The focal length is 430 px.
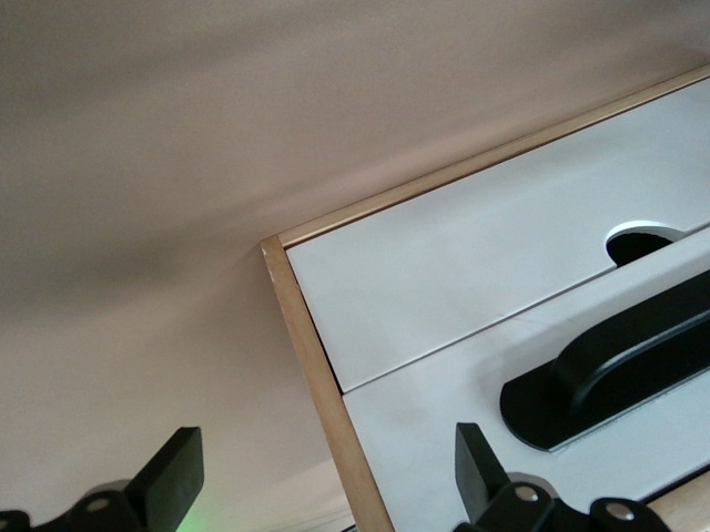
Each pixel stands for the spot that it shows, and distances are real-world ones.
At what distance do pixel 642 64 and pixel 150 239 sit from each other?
12.69 inches

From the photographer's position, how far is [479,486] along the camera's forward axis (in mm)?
119

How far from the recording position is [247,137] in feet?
0.70

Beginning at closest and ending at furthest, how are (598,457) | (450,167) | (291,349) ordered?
(598,457)
(450,167)
(291,349)

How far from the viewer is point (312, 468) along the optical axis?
0.49 meters

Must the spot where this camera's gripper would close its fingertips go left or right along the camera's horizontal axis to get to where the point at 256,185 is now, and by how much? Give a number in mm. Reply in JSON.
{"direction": "left", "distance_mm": 44}

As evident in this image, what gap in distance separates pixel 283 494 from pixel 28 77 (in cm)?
49.2

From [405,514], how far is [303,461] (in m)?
0.36

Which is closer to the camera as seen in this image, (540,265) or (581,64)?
(540,265)

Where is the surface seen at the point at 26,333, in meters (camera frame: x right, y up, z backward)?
(-0.185, -0.035, -0.237)

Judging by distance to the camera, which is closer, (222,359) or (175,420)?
(222,359)

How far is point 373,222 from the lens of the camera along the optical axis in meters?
0.25

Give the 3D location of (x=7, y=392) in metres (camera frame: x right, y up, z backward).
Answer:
(-0.213, -0.074, -0.259)

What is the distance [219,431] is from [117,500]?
0.29m

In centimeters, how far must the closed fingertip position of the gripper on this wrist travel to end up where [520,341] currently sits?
8.8

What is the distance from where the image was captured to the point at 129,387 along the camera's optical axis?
296 mm

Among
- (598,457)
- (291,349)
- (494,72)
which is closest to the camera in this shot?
(598,457)

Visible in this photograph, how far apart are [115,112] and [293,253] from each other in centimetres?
10.9

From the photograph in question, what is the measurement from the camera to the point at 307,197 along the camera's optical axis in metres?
0.25

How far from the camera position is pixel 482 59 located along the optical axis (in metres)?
0.23

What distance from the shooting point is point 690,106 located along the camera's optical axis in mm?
266

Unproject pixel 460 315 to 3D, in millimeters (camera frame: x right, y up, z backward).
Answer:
(47, -20, -197)

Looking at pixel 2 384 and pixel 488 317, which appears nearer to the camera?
pixel 488 317

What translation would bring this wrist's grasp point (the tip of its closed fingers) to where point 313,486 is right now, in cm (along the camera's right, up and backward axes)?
(-4.5, -20.3, -36.3)

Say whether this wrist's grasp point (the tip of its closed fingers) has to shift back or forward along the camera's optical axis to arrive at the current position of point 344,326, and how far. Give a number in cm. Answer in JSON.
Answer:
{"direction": "forward", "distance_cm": 4.0}

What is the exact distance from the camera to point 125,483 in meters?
0.37

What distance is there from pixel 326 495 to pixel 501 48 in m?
0.55
